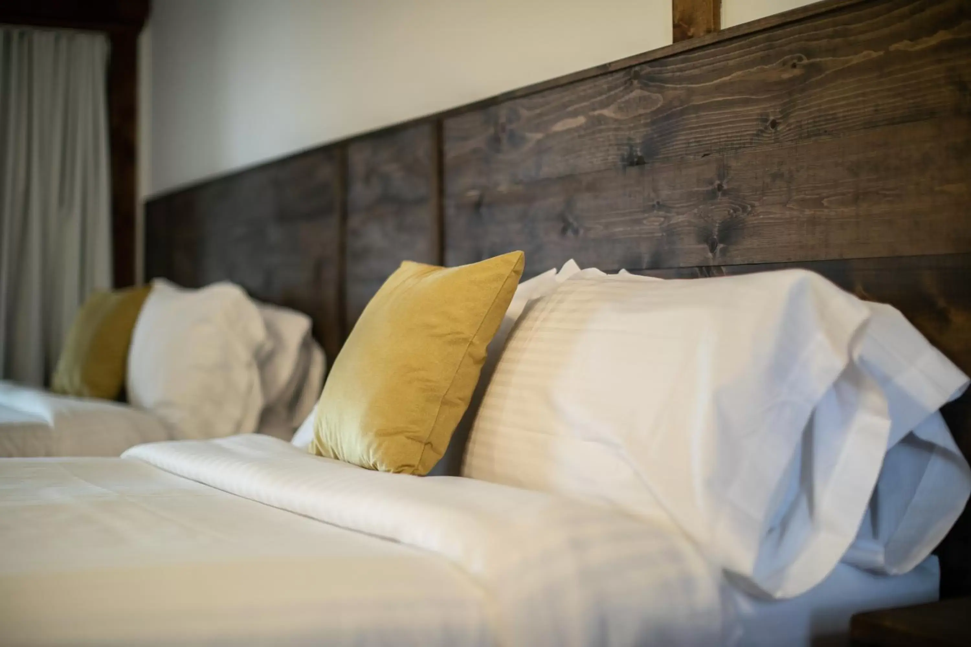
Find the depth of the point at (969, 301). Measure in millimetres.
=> around 2190mm
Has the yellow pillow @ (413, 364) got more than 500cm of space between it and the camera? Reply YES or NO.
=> NO
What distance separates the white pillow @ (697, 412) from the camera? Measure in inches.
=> around 81.4in
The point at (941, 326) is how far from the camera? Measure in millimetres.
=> around 2223mm
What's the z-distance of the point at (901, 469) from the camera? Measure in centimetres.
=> around 219.6cm
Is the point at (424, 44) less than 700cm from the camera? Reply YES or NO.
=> YES
